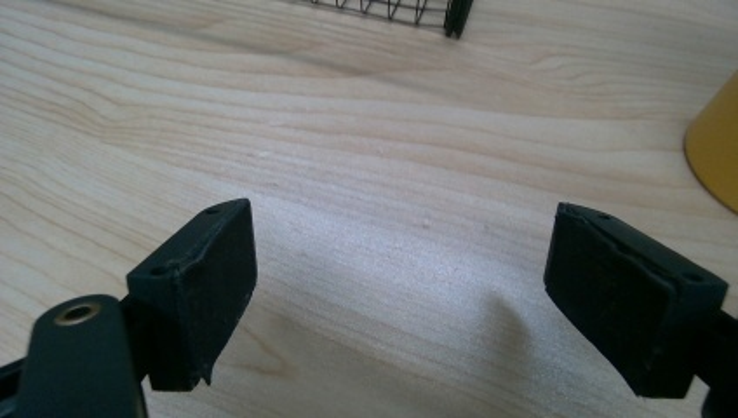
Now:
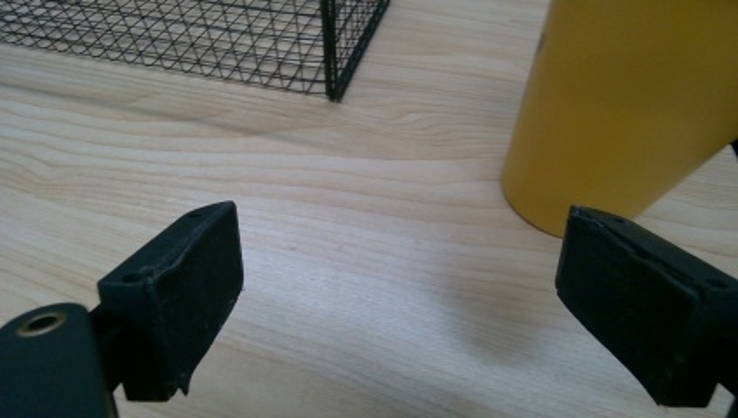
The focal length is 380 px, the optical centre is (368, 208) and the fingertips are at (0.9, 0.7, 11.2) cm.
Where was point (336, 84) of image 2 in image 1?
[458, 16]
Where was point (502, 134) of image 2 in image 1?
[673, 89]
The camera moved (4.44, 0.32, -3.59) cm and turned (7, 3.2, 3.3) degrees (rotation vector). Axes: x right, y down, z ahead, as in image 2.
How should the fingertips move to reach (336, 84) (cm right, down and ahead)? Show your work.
Match in image 1: (458, 16)
Lens distortion: small
Corrected for the turn = (458, 16) rotated by (-7, -3.2, -3.3) degrees = (423, 69)
Disparity in x = 423 - 336 = 87 px
Pixels from centre = 423 - 368 = 55 px
Depth = (focal length × move right - pixels from centre × move ahead) / disparity = (380 × 4.44 - 55 × (-3.59)) / 87 = (1687.2 - (-197.45)) / 87 = 1884.65 / 87 = 21.7 cm
Right of the camera = (x - centre x) × depth / focal length = (336 - 368) × 21.7 / 380 = -1.8 cm
Down from the camera = (y - centre y) × depth / focal length = (84 - 208) × 21.7 / 380 = -7.1 cm
Offset = (right, down, depth) - fingertips = (-1.8, -7.1, 21.7) - (0.9, 0.7, 11.2) = (-2.7, -7.8, 10.5) cm
Between the fingers? no
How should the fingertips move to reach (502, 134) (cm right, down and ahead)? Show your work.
Match in image 1: (673, 89)
Lens distortion: small
Corrected for the turn = (673, 89) rotated by (-7, -3.2, -3.3) degrees = (625, 127)
Disparity in x = 625 - 502 = 123 px
Pixels from centre = 625 - 368 = 257 px
Depth = (focal length × move right - pixels from centre × move ahead) / disparity = (380 × 4.44 - 257 × (-3.59)) / 123 = (1687.2 - (-922.63)) / 123 = 2609.83 / 123 = 21.2 cm
Right of the camera = (x - centre x) × depth / focal length = (502 - 368) × 21.2 / 380 = 7.5 cm
Down from the camera = (y - centre y) × depth / focal length = (134 - 208) × 21.2 / 380 = -4.1 cm
Offset = (right, down, depth) - fingertips = (7.5, -4.1, 21.2) - (0.9, 0.7, 11.2) = (6.6, -4.8, 10.0) cm
Between the fingers? no
